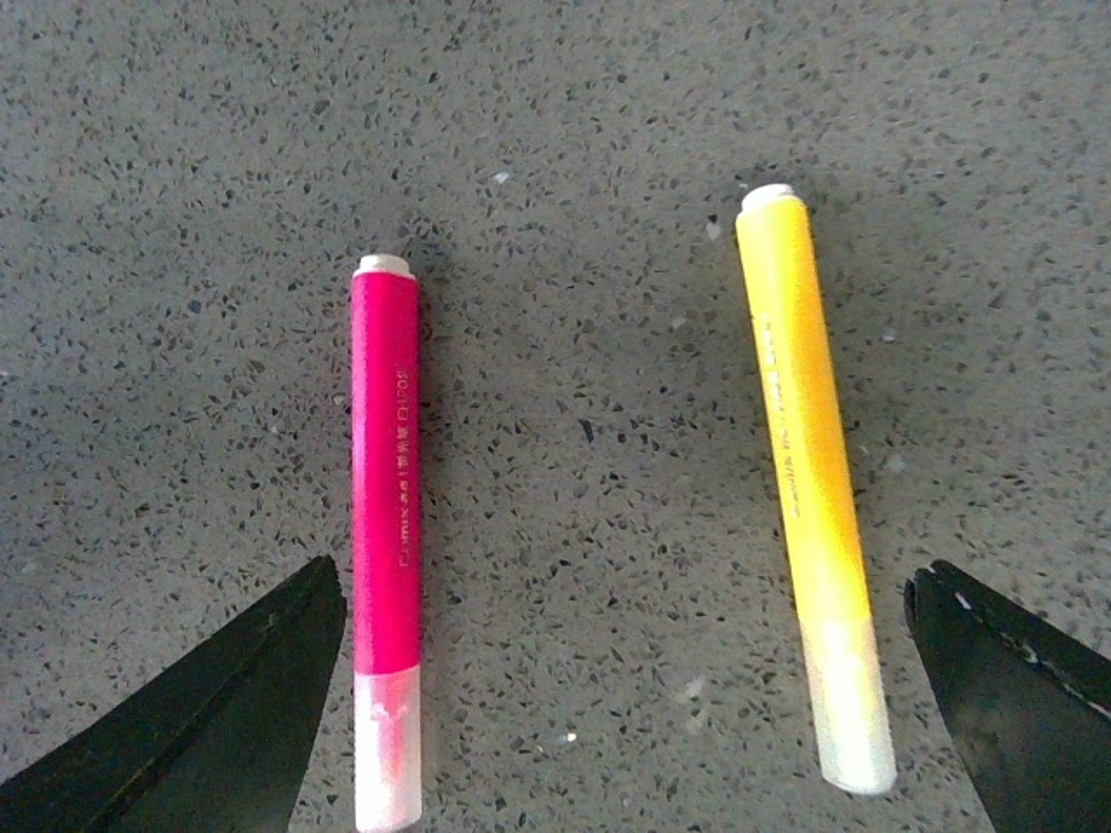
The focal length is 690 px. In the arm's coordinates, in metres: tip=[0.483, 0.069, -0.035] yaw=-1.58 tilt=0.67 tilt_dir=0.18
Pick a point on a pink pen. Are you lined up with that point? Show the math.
Pink pen: pixel (384, 285)
Spot straight below the gripper: (628, 555)
Error right in the image ≈ -0.056 m
Error up in the image ≈ 0.061 m
Image right, in the arm's axes = (cos(yaw), sin(yaw)) = (cos(-1.58), sin(-1.58)) = (-0.009, -1.000)
Image up, in the arm's axes = (-sin(yaw), cos(yaw)) = (1.000, -0.009)
Move = error right · image right + error up · image up = -0.056 · (-0.009, -1.000) + 0.061 · (1.000, -0.009) = (0.062, 0.055) m
Goal = tip + move = (0.483, 0.069) + (0.062, 0.055) = (0.545, 0.124) m
Distance to move = √(0.062² + 0.055²) = 0.083 m
Lined up (within 0.02 m)? 0.083 ≥ 0.02, so no
